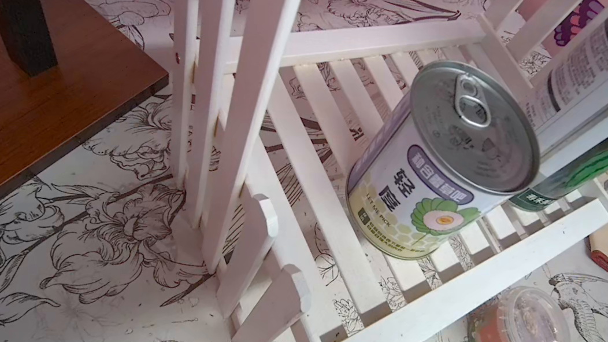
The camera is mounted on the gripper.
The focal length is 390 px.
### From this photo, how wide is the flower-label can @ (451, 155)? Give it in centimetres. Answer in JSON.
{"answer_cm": 6.4}

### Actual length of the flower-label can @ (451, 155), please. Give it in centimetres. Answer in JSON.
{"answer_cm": 10.9}

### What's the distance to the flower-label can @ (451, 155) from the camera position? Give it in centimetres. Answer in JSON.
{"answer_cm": 17.6}

